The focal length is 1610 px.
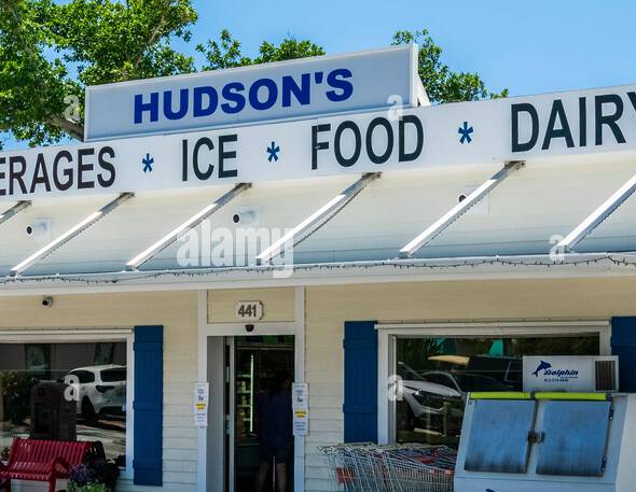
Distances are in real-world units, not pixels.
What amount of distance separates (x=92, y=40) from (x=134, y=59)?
1176 millimetres

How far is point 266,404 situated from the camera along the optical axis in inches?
794

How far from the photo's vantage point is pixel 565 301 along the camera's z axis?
17273 millimetres

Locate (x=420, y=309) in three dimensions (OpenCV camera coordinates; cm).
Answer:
(117, 72, 1837)

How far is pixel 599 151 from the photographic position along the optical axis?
17124 mm

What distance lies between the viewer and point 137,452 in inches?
807

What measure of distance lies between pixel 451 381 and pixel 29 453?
253 inches

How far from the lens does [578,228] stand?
16375 mm

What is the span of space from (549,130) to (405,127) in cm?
188

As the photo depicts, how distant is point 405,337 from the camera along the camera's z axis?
18.6 metres

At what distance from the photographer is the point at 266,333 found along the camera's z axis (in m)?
19.7

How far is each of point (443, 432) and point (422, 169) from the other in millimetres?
3023

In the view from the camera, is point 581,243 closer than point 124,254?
Yes

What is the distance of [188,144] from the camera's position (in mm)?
20433

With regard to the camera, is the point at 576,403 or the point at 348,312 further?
the point at 348,312

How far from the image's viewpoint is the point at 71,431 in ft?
70.4

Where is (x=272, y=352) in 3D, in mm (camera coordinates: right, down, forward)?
(-580, 1352, 20354)

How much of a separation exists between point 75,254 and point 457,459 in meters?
7.17

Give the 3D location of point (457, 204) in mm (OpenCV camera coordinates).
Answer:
(1577, -474, 18335)

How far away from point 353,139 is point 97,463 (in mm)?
5403

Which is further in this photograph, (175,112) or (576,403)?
(175,112)
